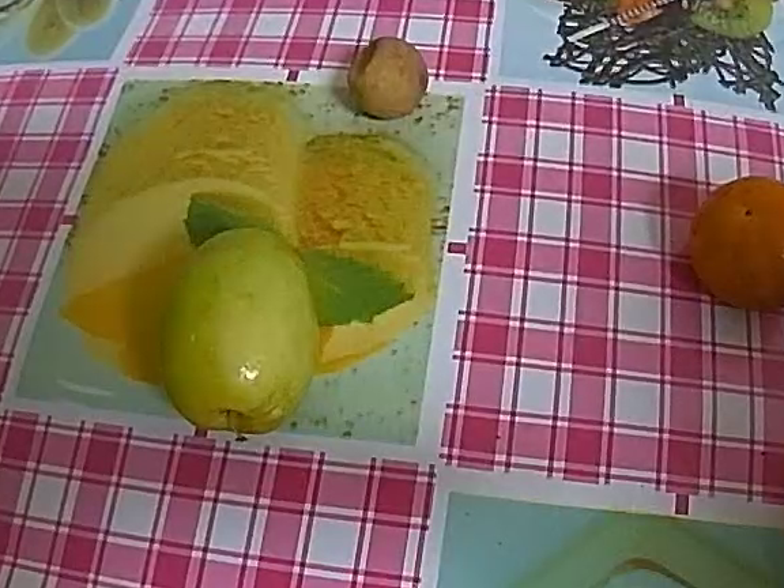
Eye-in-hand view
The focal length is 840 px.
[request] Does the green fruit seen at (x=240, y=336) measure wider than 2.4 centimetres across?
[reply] Yes
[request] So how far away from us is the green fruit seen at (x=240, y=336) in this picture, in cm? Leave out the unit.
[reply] 17.8
